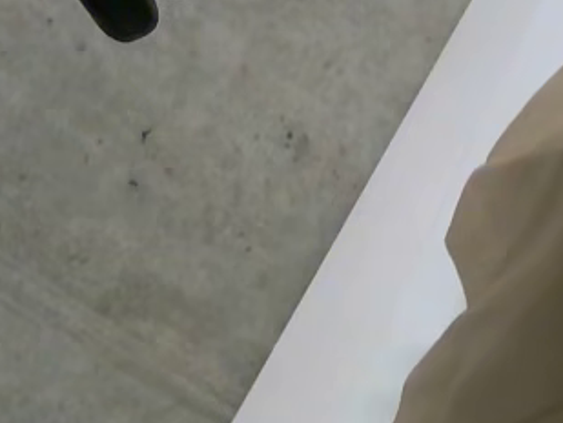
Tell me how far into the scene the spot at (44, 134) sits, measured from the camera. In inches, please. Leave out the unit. 20.8
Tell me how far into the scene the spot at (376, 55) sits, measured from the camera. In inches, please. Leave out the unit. 26.3
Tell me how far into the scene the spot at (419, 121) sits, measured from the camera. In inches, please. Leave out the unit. 23.5
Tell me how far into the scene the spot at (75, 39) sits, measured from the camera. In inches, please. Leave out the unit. 21.8
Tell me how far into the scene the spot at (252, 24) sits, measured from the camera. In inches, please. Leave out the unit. 24.4
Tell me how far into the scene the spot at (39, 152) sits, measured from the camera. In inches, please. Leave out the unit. 20.6
